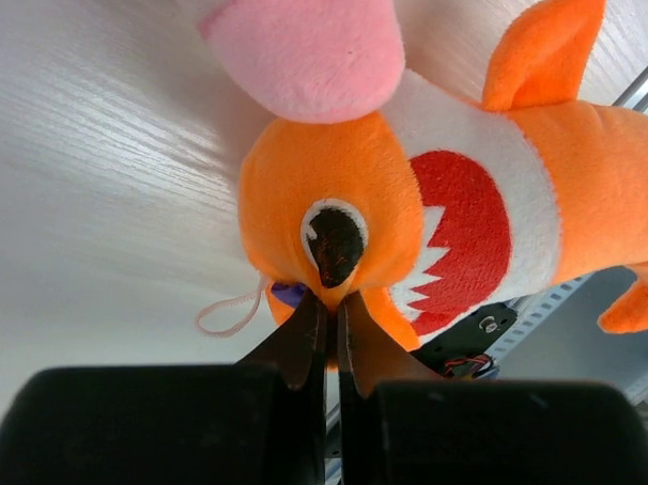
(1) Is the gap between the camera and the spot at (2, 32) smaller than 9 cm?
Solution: no
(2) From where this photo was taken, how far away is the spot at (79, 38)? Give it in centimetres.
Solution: 13 cm
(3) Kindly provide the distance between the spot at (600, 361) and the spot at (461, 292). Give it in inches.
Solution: 17 in
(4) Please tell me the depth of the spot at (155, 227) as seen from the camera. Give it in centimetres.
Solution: 18 cm
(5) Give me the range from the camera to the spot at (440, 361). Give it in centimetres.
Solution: 32 cm
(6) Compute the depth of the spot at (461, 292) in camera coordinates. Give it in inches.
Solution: 5 in
